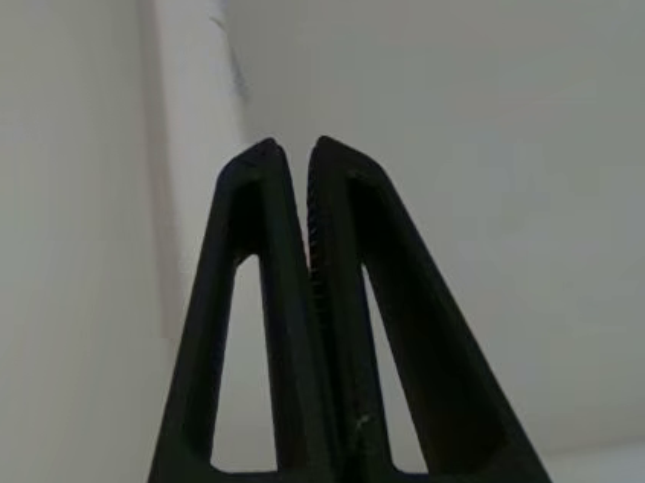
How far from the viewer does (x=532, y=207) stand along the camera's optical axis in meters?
0.343

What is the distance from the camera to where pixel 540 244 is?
0.332 m

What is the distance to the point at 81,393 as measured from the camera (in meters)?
0.268

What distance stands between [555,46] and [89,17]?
18.0 centimetres

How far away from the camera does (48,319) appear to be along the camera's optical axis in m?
0.283

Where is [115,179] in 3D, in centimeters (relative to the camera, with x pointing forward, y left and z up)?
(31.6, 6.8, 2.0)

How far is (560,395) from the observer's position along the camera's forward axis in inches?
11.45

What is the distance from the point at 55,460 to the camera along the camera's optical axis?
0.839 feet

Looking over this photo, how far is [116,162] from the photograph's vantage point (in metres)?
0.320

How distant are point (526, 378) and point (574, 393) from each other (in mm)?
13

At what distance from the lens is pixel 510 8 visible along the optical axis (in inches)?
16.09

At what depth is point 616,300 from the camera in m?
0.318

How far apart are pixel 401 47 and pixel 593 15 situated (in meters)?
0.082

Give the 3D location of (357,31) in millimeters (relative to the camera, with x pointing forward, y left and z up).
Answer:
(391, -12, 82)

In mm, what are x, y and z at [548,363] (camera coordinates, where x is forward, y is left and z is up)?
(298, -64, -35)
